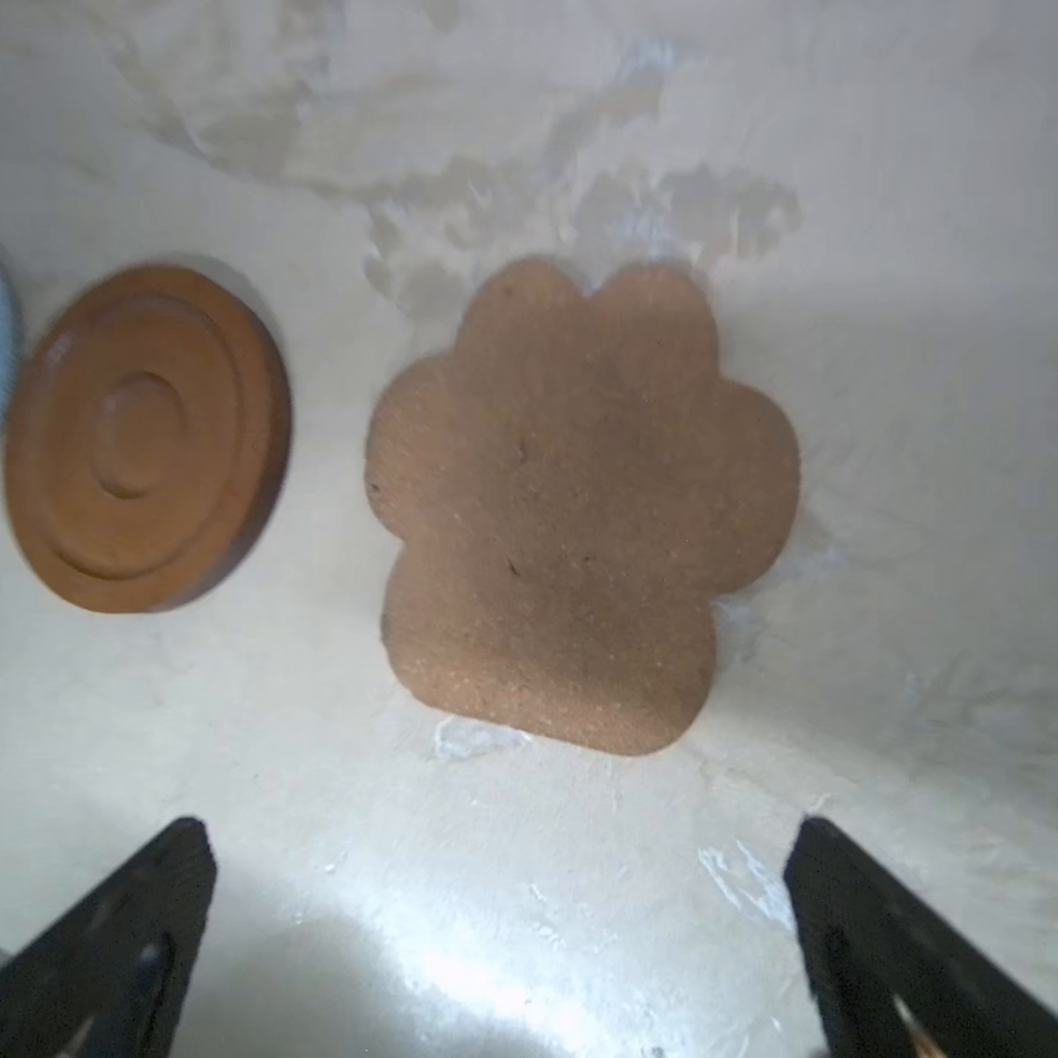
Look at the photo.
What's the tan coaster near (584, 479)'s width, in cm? 11.6
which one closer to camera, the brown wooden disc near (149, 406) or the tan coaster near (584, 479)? tan coaster
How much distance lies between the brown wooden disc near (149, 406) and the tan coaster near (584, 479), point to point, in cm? 14.8
